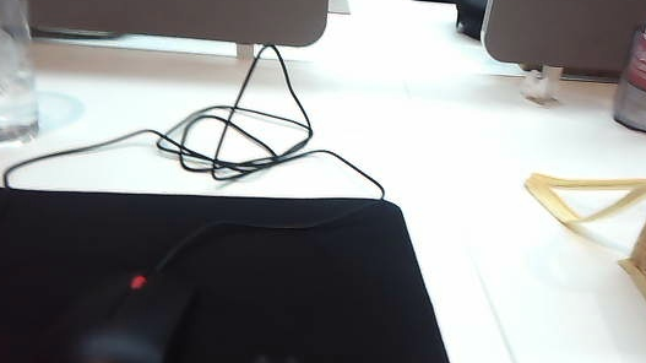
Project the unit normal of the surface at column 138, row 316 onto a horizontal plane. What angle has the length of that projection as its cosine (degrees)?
around 75 deg
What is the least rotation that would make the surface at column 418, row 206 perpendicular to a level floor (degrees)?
around 90 deg
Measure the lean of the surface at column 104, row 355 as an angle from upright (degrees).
around 83 deg
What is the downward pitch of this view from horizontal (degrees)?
around 31 deg
